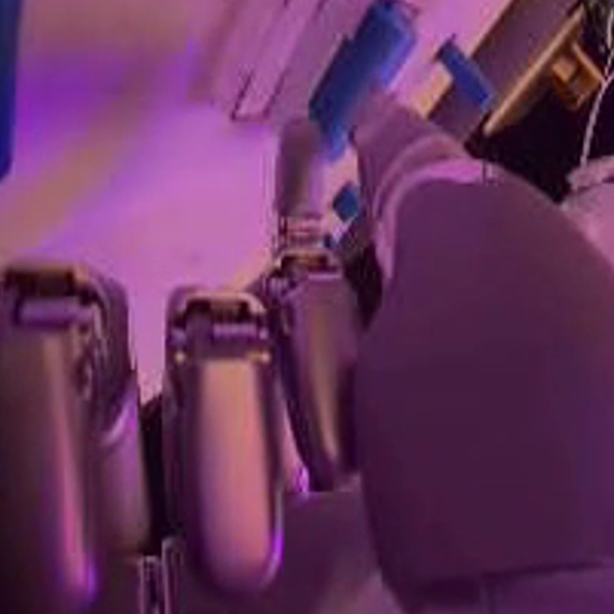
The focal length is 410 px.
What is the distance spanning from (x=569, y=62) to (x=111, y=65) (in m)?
2.020

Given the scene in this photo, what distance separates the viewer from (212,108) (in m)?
0.140

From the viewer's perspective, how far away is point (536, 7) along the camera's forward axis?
34.2cm

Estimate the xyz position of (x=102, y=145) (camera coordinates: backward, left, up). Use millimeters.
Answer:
(-116, 64, 38)

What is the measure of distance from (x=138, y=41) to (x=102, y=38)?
0.037 ft

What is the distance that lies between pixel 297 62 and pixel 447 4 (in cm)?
12.6

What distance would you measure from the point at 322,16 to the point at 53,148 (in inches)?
3.60

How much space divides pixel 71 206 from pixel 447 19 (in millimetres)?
218

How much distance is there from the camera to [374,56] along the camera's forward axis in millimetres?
136

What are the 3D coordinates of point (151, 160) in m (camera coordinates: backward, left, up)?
(-0.137, 0.056, 0.040)

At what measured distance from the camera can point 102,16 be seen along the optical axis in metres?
0.085

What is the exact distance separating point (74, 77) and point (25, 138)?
0.73 inches

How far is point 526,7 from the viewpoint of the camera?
1.046 feet

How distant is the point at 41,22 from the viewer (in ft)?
0.243

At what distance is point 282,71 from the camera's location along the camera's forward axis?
138mm

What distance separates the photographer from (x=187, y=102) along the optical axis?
130 mm

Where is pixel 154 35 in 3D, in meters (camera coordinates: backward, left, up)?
(-0.100, 0.044, 0.058)

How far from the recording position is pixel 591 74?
142.3 centimetres
